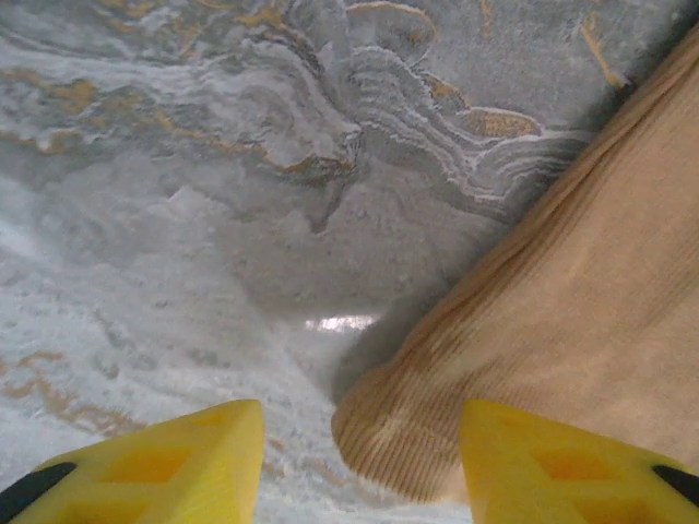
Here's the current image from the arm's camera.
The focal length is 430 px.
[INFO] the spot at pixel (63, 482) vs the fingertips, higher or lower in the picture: Lower.
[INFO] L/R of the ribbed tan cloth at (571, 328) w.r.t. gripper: Right.
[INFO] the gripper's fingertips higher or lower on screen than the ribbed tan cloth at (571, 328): Lower.
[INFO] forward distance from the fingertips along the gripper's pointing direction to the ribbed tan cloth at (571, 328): 2cm.
